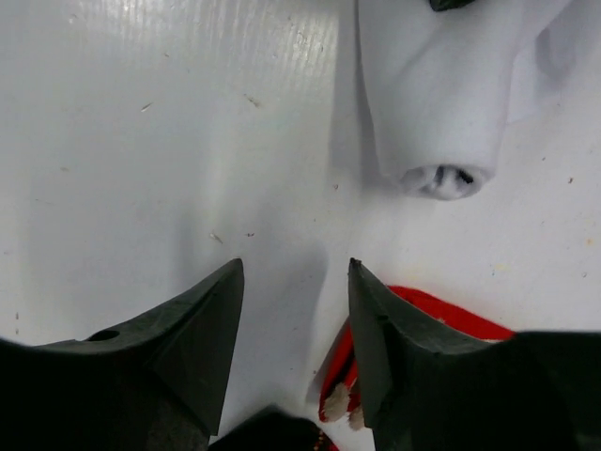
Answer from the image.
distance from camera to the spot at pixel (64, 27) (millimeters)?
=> 124 mm
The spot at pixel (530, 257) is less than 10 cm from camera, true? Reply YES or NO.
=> NO
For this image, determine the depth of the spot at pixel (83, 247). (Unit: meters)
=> 0.150 m
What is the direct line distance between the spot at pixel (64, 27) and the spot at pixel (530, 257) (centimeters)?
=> 23.5 cm
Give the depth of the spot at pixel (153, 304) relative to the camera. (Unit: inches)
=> 6.5 in
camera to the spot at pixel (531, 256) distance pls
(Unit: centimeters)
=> 20.1 cm
